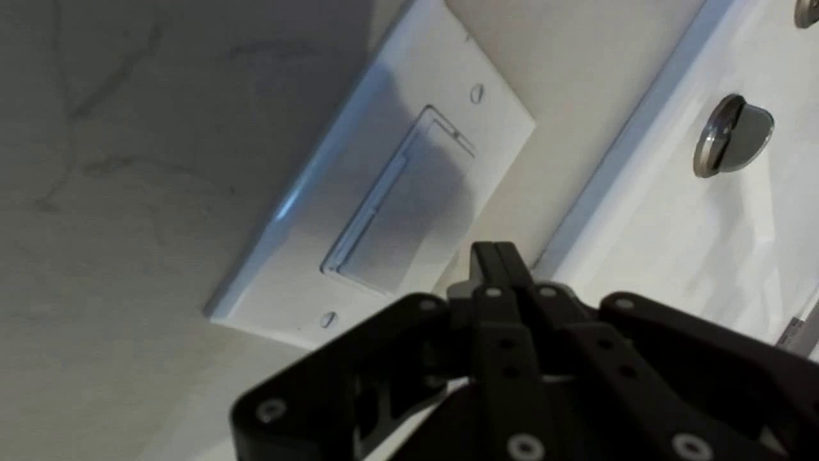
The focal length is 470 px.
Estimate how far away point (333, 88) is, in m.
0.14
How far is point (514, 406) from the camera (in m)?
0.08
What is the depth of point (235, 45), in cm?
12.0
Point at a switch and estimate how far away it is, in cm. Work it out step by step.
Position in the image: (383, 231)
Edge pixels: (290, 343), (482, 53)
Apparent size = √((482 − 290)² + (343 − 53)²) = 348 px
True size ≈ 12.2 cm
Distance from the camera = focal length × true size / apparent size = 470 × 12.2 / 348 = 16.5 cm
